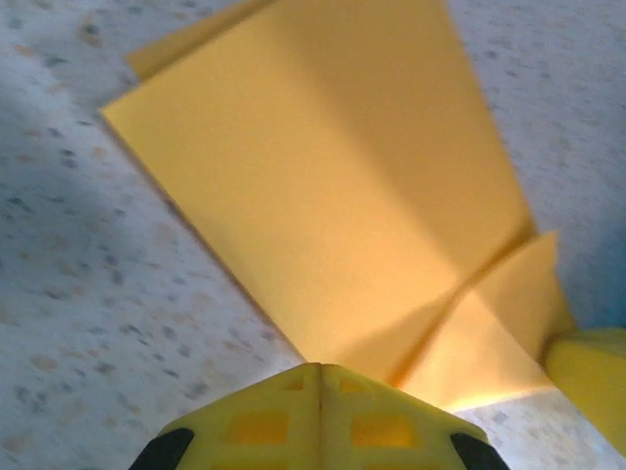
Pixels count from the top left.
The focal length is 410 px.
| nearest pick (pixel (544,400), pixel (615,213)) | Pixel (544,400). |
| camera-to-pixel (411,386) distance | 12.3 centimeters. |
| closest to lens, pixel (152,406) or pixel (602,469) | Pixel (152,406). |
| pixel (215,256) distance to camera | 9.5 centimeters. |
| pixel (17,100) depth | 7.5 centimeters. |
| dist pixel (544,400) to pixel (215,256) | 15.0 centimeters. |
